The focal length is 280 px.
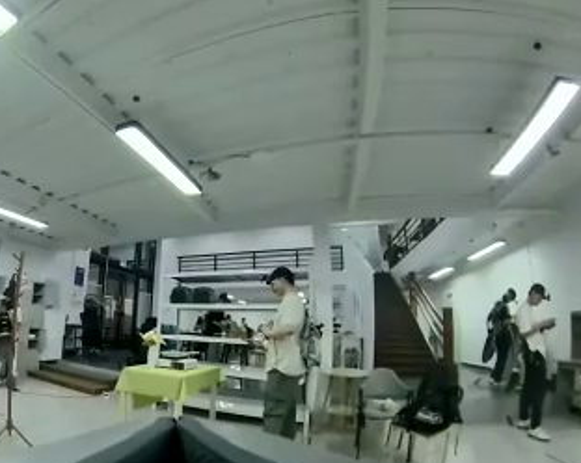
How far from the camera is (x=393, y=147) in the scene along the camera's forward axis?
299.3 centimetres

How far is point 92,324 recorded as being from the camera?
13.921ft

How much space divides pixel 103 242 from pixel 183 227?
1.583 m

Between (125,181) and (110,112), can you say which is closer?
(110,112)

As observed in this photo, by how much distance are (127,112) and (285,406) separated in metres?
2.713

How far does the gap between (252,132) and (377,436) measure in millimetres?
3282

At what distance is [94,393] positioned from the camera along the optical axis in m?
2.891

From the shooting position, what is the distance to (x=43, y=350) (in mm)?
3444

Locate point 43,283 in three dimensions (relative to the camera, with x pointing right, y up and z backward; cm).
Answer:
(-447.0, -84.6, -377.5)

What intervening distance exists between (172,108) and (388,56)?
1.637 metres

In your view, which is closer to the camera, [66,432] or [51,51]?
[51,51]

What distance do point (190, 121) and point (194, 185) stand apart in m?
0.598

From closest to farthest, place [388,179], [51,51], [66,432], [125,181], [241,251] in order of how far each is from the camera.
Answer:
[51,51], [66,432], [125,181], [388,179], [241,251]

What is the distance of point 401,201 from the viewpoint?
4.008 m

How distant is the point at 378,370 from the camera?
270.8cm

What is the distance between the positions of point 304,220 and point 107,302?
3945 millimetres

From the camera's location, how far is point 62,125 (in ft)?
6.270

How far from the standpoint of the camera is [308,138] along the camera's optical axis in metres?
2.780

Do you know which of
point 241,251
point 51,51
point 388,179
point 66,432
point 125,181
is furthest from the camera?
point 241,251

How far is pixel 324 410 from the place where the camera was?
2956 millimetres

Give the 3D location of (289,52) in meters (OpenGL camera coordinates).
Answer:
(0.065, 1.190, -1.854)

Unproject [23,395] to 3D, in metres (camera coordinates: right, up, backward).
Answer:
(-3.311, -2.119, -2.105)
